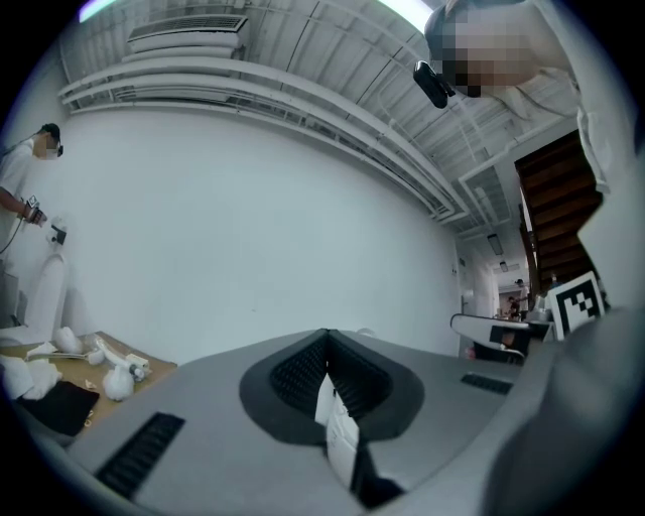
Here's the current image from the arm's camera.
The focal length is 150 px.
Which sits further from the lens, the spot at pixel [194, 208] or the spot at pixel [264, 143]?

spot at pixel [264, 143]

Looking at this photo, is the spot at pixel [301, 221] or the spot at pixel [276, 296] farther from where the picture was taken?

spot at pixel [301, 221]

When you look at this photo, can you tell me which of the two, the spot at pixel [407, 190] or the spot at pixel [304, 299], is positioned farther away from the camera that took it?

spot at pixel [407, 190]

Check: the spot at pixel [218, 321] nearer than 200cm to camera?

Yes

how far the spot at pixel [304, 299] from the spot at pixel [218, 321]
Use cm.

50.4

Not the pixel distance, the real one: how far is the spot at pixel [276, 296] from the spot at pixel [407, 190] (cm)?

200.6

